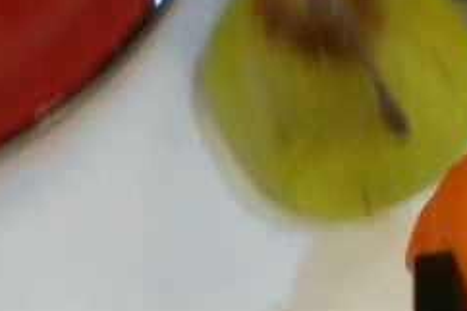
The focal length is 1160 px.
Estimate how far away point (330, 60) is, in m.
0.27
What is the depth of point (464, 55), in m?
0.31
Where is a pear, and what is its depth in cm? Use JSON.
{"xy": [344, 68], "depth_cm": 27.4}
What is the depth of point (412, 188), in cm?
30.3
